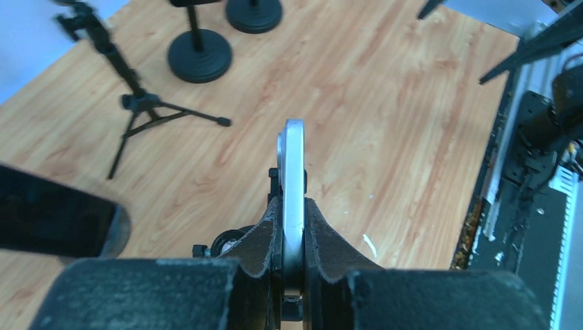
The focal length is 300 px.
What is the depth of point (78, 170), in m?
0.424
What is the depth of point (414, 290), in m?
0.033
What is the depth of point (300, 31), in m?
0.567
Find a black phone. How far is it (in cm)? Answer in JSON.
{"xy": [59, 221], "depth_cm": 29.8}
